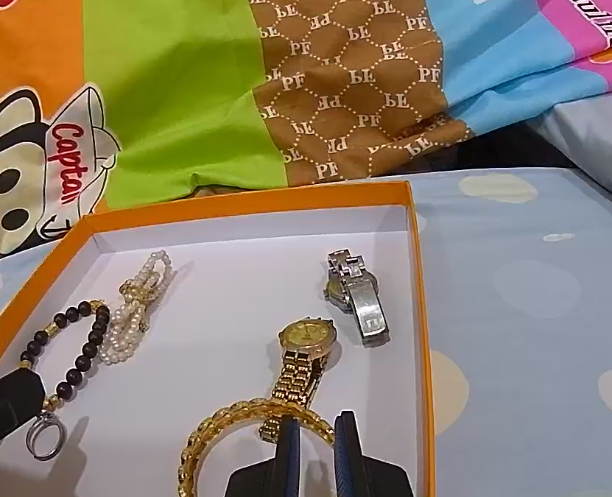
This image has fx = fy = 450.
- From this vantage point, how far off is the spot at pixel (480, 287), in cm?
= 20.4
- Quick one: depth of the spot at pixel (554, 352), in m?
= 0.164
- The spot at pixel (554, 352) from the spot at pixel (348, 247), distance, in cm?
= 12.0
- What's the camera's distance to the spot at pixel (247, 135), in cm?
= 33.6
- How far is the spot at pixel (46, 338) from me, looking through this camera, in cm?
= 22.0
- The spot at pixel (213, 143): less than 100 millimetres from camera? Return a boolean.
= false
